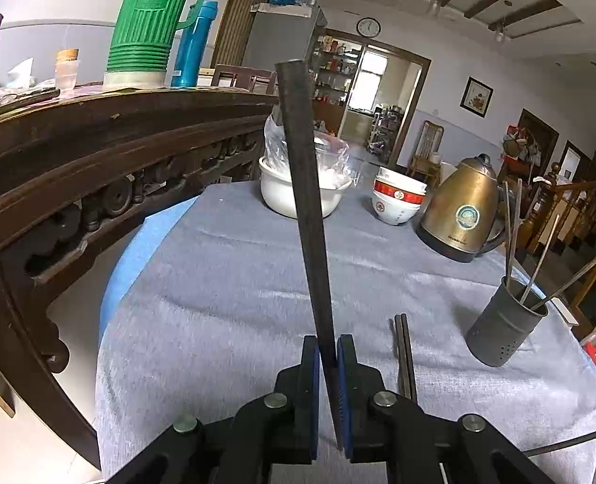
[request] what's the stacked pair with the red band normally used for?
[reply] holding food or soup
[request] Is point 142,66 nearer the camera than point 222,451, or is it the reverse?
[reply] point 222,451
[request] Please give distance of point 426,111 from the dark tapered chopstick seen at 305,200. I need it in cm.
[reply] approx. 490.2 cm
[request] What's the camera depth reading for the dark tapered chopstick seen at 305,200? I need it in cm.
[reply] approx. 7.7 cm
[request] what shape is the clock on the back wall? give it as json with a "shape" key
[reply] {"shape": "round"}
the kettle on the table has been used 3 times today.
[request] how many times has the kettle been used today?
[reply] it's been used 3 times today.
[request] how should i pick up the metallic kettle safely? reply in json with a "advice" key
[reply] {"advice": "hold it by the handle, keep it upright and avoid touching the metal body in case it's hot"}
